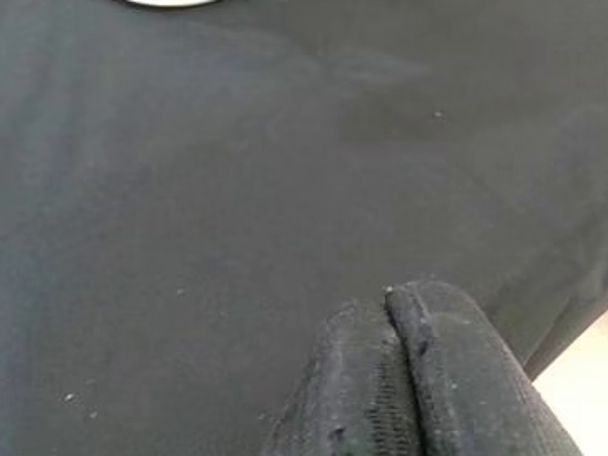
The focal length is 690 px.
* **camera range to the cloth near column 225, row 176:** 18.5 cm
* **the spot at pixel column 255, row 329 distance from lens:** 15.8 cm
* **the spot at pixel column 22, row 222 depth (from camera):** 16.9 cm
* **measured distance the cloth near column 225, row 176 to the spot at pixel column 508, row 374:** 12.6 cm
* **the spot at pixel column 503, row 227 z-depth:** 18.5 cm
